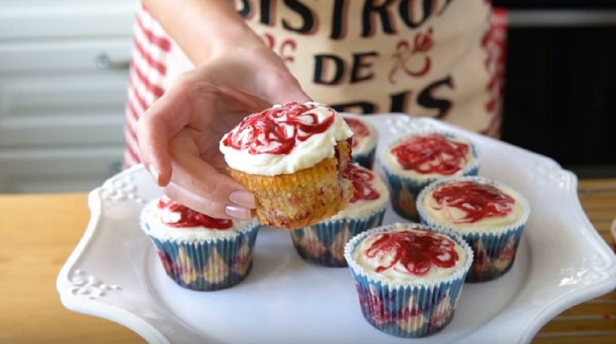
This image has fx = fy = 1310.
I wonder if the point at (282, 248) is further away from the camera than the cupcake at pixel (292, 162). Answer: Yes
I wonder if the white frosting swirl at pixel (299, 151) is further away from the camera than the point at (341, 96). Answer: No
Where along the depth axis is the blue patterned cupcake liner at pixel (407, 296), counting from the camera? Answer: I'd estimate 73.5 centimeters.
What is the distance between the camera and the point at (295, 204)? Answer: The point at (295, 204) sits about 73.1 centimeters away.
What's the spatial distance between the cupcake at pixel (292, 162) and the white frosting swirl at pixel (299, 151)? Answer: Around 0.7 centimeters, point to point.
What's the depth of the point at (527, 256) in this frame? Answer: Its depth is about 80.4 centimeters.
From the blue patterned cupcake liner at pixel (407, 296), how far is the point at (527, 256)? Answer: Around 10.6 centimeters, point to point.
